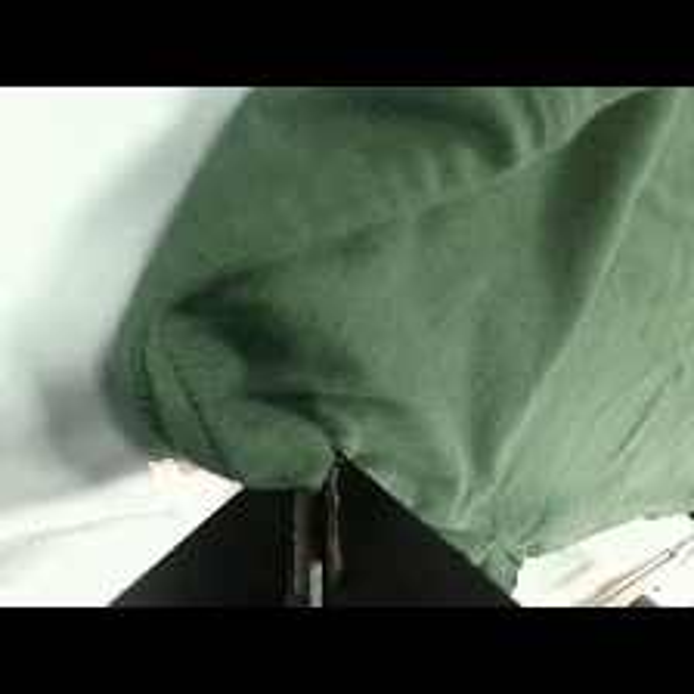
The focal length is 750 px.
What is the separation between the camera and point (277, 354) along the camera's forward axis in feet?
0.42

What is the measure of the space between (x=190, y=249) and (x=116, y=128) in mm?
21

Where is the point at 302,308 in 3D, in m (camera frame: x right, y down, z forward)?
(-0.004, -0.008, 0.124)

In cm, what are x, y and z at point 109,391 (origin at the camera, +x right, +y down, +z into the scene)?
(-3.5, 0.5, 12.4)

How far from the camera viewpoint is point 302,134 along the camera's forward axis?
111 millimetres

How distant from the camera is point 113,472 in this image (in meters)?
0.14

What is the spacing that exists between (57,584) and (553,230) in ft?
0.41

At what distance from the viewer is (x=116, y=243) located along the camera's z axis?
10.8 cm

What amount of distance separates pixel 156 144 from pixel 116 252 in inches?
0.67

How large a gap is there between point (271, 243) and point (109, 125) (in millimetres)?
28

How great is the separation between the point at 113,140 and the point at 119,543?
82 mm

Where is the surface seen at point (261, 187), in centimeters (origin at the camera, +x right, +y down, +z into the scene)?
(-0.9, -2.6, 11.1)

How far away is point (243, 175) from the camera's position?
111 millimetres

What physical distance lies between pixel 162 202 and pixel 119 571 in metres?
0.08

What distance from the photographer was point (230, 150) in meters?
0.11

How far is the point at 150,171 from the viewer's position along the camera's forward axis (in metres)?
0.10

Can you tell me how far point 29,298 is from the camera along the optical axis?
4.14 inches

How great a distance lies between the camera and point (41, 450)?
0.400 ft
